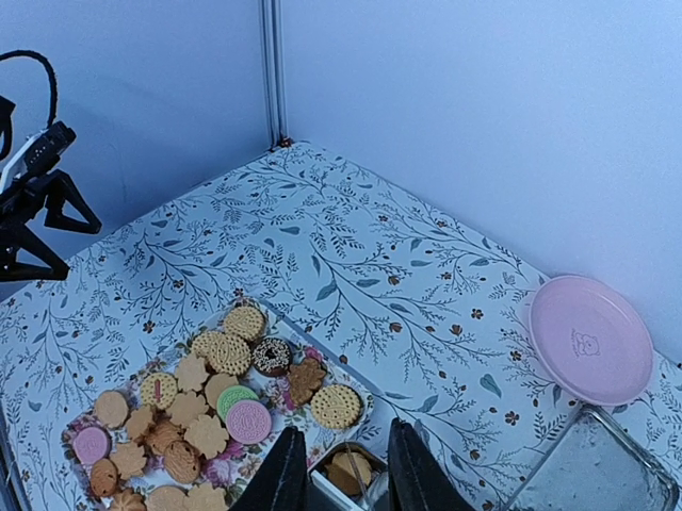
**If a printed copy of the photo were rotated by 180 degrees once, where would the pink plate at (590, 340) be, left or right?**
Left.

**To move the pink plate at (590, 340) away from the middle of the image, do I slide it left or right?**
Right.

